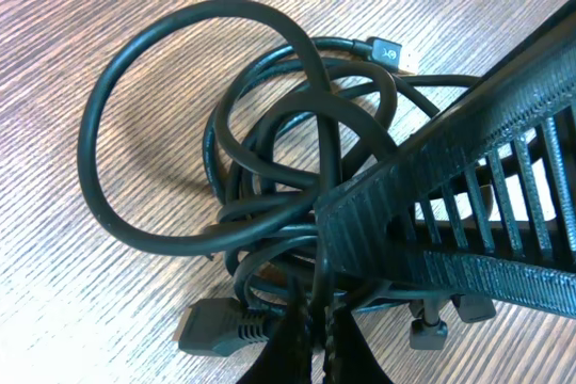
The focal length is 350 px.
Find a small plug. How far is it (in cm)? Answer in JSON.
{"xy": [220, 326], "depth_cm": 13.1}
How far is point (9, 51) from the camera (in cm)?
13.8
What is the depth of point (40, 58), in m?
0.14
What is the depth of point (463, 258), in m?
0.07
